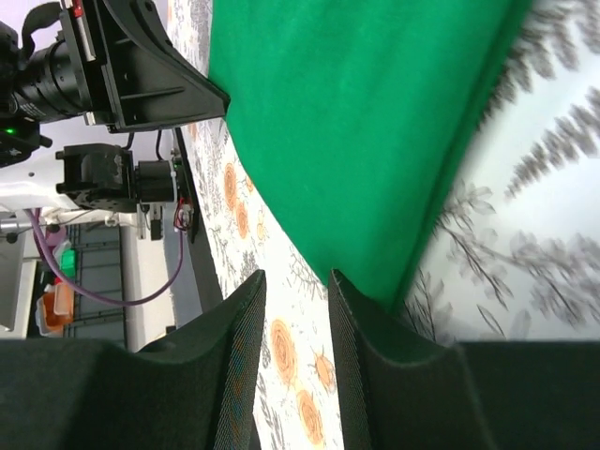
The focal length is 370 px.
the point at 139,288-the point at 400,136 closer to camera: the point at 400,136
measured depth of the point at 315,388: 0.185 m
sensor-to-point at 40,315 distance: 2.264 m
the point at 115,39 observed depth: 0.263 m
the point at 397,282 depth: 0.118 m
the point at 206,66 depth: 0.354 m
